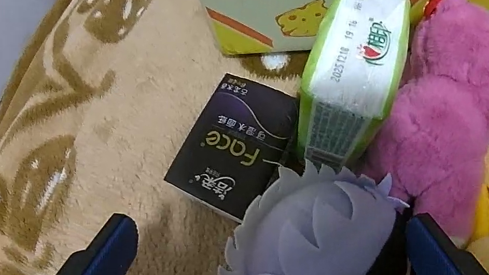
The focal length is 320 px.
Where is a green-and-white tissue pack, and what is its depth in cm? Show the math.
Position in the image: (354, 76)
Edges: (307, 61), (396, 91)
Apparent size = √((396 − 307)² + (91 − 61)²) = 94 px
Real size ≈ 2.8 cm
Distance from the camera = focal length × real size ÷ apparent size = 320 × 2.8 ÷ 94 = 9.5 cm
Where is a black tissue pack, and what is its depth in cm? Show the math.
Position in the image: (232, 146)
Edges: (205, 203), (272, 88)
Apparent size = √((272 − 205)² + (203 − 88)²) = 133 px
Real size ≈ 6.2 cm
Distance from the camera = focal length × real size ÷ apparent size = 320 × 6.2 ÷ 133 = 14.9 cm
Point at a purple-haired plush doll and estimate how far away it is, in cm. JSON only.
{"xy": [327, 262], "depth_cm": 9.1}
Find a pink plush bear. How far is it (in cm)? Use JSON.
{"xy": [457, 108], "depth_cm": 11.0}
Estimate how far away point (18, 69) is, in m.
0.325
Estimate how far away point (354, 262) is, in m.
0.091
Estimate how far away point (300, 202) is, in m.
0.102
